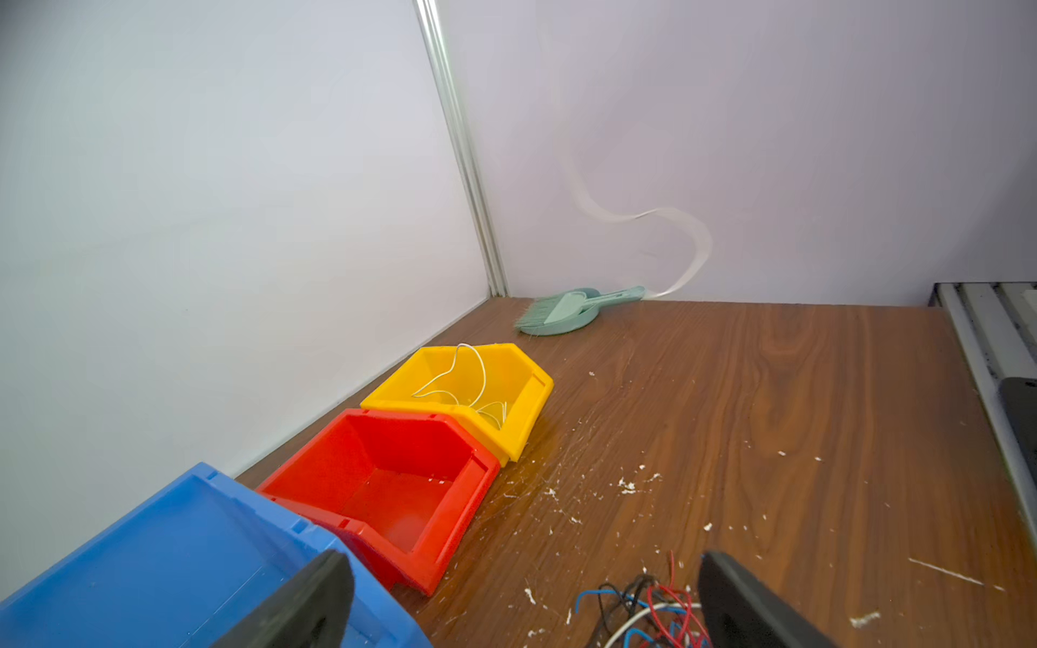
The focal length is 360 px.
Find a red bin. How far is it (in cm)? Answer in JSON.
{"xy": [390, 478], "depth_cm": 40.8}
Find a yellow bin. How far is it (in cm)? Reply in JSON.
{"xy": [531, 385], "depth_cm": 40.9}
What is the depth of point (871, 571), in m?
0.227
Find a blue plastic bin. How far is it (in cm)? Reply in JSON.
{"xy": [181, 568], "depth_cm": 29.6}
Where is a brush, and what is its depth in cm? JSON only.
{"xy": [559, 314], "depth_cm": 60.2}
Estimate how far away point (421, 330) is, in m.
0.747
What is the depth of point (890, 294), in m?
0.460
